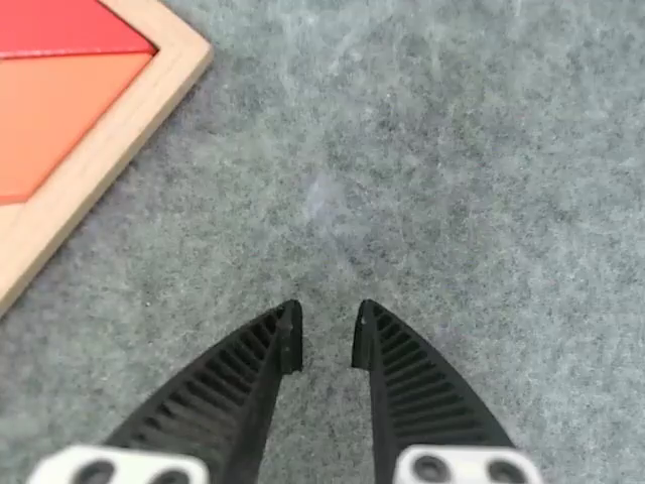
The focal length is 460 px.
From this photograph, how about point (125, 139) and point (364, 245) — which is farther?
point (364, 245)

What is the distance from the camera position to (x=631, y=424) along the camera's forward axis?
0.519 ft

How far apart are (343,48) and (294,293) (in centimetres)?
7.6

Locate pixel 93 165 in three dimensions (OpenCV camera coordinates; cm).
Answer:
(-5.7, -1.8, 11.7)

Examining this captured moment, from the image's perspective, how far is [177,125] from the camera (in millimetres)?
130

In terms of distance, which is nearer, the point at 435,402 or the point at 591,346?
the point at 435,402

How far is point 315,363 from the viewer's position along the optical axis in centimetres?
13.5

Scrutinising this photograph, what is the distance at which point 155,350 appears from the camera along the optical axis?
12.6cm

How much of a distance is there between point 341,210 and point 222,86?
0.163 feet

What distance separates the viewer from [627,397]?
0.158 metres

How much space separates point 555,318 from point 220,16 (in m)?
0.142

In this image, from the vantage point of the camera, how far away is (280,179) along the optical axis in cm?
13.5

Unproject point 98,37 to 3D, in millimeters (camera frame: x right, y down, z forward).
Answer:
(-56, -51, 118)

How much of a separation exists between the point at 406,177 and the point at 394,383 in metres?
0.069

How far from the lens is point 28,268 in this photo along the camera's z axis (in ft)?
0.378

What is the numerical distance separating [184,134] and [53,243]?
44mm

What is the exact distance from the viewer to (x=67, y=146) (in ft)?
0.380

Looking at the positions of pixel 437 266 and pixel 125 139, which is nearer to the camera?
pixel 125 139

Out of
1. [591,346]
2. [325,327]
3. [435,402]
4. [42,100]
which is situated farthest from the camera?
[591,346]

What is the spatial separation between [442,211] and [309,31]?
0.224 feet

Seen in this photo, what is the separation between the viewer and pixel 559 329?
6.04 inches

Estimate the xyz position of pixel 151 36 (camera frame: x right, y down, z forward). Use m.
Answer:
(-0.044, -0.053, 0.121)

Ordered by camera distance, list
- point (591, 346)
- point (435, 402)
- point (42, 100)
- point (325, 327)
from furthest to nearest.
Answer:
point (591, 346) → point (325, 327) → point (42, 100) → point (435, 402)
